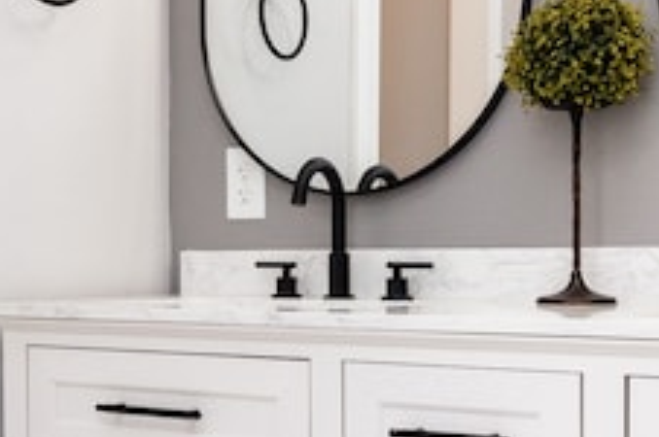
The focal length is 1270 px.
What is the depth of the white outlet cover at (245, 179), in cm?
221.3
